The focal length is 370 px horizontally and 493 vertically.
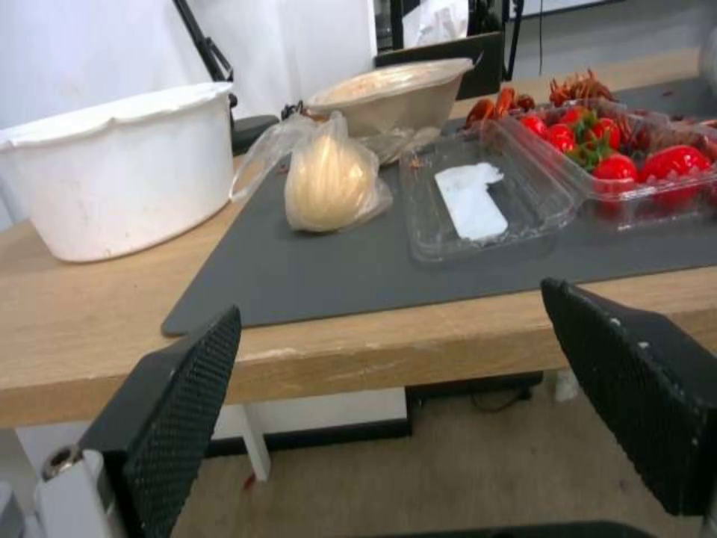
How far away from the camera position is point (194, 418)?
8.6 centimetres

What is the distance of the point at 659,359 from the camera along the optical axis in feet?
0.247

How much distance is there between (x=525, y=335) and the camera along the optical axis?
0.183 meters

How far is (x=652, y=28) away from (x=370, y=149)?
3.082m

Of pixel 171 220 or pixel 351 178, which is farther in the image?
pixel 171 220

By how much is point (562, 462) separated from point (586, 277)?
3.166 ft

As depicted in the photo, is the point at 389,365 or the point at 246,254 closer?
the point at 389,365

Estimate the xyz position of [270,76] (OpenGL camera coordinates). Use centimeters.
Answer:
(-18.3, 31.4, -76.1)

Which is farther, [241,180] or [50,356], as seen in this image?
[241,180]

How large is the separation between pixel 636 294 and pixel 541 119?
0.774ft

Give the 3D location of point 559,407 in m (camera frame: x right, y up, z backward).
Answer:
(0.617, -0.303, -1.109)

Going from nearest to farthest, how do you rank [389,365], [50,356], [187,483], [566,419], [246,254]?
1. [187,483]
2. [389,365]
3. [50,356]
4. [246,254]
5. [566,419]

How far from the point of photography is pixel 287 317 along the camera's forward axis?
0.222 m

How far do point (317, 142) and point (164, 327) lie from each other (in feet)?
0.513

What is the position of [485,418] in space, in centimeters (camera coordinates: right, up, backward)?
(39.1, -33.0, -111.6)

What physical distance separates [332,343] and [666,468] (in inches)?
5.80

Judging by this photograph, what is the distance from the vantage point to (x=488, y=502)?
0.928 m

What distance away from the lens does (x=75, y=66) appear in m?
0.762

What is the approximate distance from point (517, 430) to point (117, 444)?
117.6cm

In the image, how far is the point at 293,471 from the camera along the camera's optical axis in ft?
3.555

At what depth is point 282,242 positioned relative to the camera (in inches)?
12.05

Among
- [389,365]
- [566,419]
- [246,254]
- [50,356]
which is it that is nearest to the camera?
[389,365]

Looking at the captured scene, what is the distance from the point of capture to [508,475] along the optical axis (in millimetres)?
971
